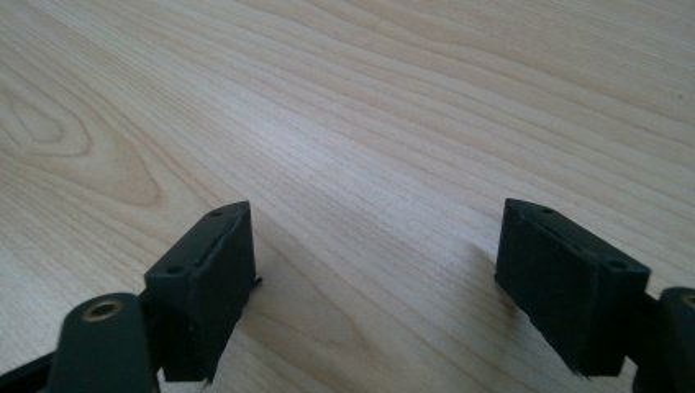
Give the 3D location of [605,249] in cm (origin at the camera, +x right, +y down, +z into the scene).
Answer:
(4.7, 1.0, 6.4)

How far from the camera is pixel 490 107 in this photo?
0.453 feet

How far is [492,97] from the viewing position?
0.141 meters

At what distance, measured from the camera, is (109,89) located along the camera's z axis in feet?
0.468

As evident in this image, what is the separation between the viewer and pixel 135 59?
0.151 m

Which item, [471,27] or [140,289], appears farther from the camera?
[471,27]

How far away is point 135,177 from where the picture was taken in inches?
4.82

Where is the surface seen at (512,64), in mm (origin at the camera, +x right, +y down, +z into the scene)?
(70, -56, 150)

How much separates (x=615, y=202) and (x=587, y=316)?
0.249 feet

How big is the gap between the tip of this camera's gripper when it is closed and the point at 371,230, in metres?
0.004

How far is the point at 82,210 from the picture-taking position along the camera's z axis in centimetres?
11.6

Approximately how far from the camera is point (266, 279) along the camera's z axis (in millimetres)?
106

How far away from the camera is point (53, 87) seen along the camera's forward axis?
0.468 feet

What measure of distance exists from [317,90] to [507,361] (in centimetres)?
11.3

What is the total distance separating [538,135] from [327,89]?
3.24 inches

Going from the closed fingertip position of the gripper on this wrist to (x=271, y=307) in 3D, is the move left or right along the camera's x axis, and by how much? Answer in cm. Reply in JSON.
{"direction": "left", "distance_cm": 3.0}

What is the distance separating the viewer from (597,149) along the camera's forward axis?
12.8cm

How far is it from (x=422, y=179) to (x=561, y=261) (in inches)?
2.34

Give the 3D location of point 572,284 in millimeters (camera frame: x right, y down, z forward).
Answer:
(41, 16, 65)

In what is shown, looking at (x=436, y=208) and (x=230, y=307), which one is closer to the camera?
(x=230, y=307)

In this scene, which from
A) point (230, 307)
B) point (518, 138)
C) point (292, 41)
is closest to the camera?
point (230, 307)

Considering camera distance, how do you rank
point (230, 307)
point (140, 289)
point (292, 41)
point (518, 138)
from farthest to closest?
point (292, 41), point (518, 138), point (140, 289), point (230, 307)

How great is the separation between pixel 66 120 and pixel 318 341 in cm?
12.6

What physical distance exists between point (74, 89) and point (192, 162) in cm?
6.6

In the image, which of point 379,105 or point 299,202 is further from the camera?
point 379,105

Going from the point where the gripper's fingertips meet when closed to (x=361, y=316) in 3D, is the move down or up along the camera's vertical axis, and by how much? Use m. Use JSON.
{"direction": "down", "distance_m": 0.028}

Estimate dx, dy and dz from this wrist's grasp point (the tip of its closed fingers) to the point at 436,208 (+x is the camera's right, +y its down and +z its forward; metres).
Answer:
(0.021, -0.002, 0.004)
